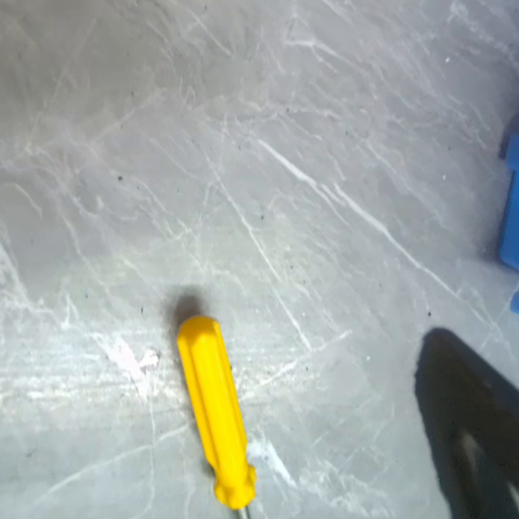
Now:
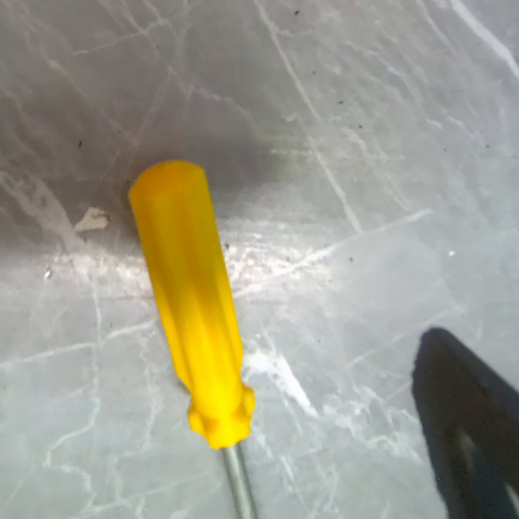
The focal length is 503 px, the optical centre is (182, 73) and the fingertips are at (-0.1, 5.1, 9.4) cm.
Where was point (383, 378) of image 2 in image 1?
[335, 453]
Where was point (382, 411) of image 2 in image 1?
[337, 477]
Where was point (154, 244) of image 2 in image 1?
[192, 367]
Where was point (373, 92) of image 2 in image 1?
[310, 259]
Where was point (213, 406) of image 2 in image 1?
[231, 478]
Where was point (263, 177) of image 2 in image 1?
[249, 320]
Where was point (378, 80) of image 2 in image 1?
[312, 251]
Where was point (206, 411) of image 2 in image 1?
[226, 483]
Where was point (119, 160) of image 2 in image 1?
[165, 318]
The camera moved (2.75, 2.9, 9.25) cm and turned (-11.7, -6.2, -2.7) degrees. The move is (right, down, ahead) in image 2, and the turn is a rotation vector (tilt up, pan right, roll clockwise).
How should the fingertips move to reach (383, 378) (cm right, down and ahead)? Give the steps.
In image 1: (335, 453)
Lens distortion: small, but non-square pixels can throw off triangulation
Depth ≈ 14.5 cm
Right of the camera ≈ 5.8 cm
Down from the camera ≈ 8.3 cm
From the fingertips = (right, down, depth) - fingertips = (5.8, 8.3, 14.5) - (-0.1, 5.1, 9.4) = (5.9, 3.2, 5.1) cm
Between the fingers? no
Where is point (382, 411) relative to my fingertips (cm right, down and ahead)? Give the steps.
In image 1: (337, 477)
Lens distortion: small, but non-square pixels can throw off triangulation
Depth ≈ 14.7 cm
Right of the camera ≈ 5.9 cm
Down from the camera ≈ 9.3 cm
From the fingertips = (right, down, depth) - fingertips = (5.9, 9.3, 14.7) - (-0.1, 5.1, 9.4) = (6.0, 4.2, 5.3) cm
Between the fingers? no
